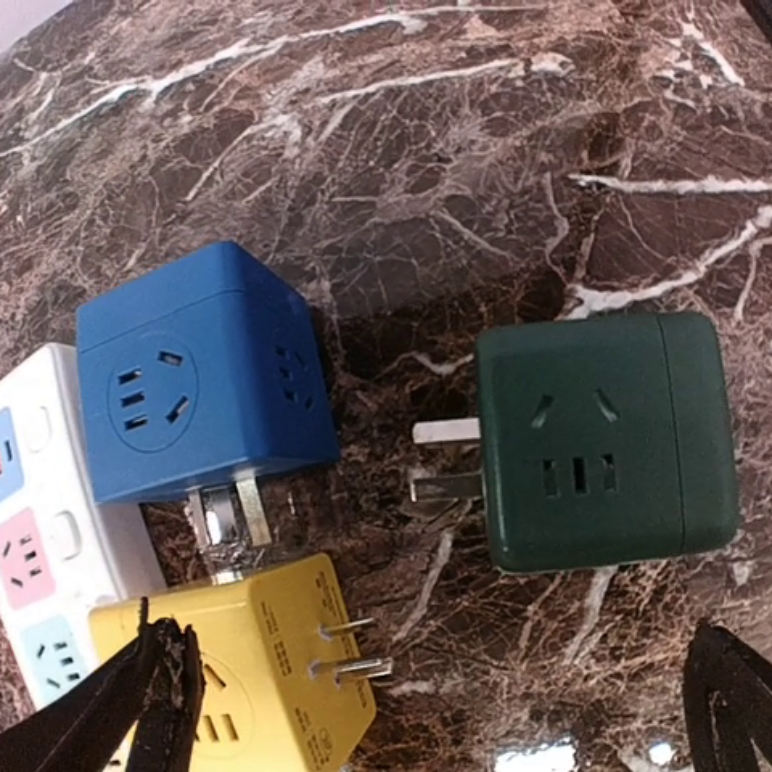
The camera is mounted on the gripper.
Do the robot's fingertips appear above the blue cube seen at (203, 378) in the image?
no
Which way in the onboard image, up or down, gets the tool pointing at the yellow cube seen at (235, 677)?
down
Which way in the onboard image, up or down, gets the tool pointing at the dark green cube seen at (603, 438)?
up
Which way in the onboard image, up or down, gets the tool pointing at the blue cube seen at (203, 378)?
up
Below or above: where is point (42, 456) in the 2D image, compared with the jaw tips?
above
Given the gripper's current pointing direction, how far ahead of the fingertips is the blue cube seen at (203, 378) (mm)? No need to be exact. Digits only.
52
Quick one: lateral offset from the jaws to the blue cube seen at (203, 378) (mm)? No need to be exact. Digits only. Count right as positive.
-62
